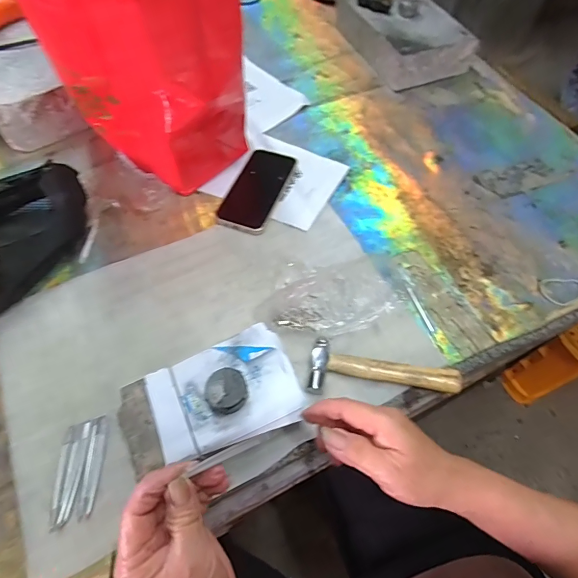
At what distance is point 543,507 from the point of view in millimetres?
291

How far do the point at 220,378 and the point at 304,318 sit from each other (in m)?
0.137

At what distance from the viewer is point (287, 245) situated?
0.519m

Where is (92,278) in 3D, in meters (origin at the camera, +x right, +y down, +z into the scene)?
(-0.241, -0.013, 0.492)

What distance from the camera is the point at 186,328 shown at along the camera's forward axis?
0.463 meters

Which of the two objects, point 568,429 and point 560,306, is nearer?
point 560,306

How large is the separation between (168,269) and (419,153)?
1.351 ft

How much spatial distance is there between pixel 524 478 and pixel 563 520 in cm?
70.2

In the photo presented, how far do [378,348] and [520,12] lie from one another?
5.049 ft

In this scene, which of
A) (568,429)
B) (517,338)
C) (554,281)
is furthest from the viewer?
(568,429)

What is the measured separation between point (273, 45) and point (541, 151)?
1.620 feet

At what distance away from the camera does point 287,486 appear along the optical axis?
1.290ft

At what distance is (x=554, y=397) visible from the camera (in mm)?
929

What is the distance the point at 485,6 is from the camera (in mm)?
1343

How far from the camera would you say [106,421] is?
0.411m

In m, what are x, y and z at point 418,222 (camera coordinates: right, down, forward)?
(0.176, -0.090, 0.544)

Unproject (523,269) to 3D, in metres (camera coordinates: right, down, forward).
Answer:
(0.296, -0.025, 0.506)

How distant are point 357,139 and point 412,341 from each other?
33.3 cm

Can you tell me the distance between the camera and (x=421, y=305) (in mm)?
481

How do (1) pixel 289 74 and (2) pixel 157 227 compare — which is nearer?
(2) pixel 157 227

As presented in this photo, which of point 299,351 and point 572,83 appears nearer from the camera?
point 299,351

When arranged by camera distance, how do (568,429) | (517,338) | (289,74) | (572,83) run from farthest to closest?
1. (572,83)
2. (568,429)
3. (289,74)
4. (517,338)

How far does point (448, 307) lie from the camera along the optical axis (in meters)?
0.482
